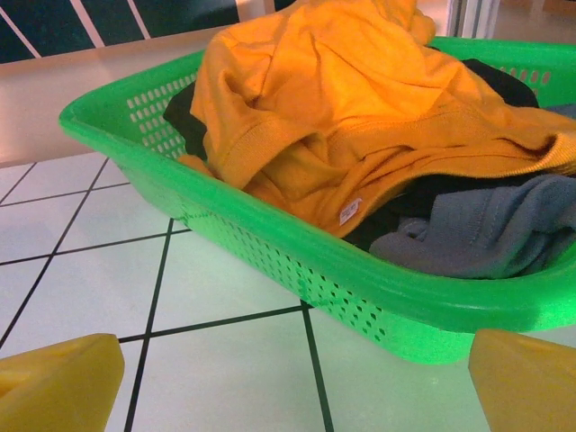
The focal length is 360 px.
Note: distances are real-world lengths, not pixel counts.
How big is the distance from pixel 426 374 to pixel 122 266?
8.80 inches

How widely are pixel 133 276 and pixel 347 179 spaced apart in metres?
0.174

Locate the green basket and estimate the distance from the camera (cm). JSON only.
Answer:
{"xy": [270, 238], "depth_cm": 14.8}

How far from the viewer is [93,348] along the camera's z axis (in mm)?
82

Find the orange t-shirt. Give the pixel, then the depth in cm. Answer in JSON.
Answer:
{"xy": [342, 99], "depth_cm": 21.7}

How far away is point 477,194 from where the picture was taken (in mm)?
156

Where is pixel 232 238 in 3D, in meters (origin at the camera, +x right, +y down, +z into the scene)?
(-0.036, 0.012, 0.230)

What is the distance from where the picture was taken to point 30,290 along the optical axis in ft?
0.875

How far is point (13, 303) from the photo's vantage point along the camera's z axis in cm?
25.8

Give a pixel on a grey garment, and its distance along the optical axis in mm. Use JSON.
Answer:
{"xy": [486, 230], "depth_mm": 147}

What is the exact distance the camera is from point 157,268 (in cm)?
26.7

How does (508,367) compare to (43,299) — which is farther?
(43,299)

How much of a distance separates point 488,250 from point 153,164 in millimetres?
173

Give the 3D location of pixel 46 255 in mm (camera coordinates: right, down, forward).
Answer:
(-204, 30, 298)

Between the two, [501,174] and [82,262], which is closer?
[501,174]

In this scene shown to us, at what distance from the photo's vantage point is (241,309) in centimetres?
22.8

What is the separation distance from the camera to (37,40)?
1.294 feet

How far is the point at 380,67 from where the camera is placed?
21.0 centimetres

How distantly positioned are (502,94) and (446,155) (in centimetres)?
8.5

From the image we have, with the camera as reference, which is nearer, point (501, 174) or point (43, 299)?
point (501, 174)
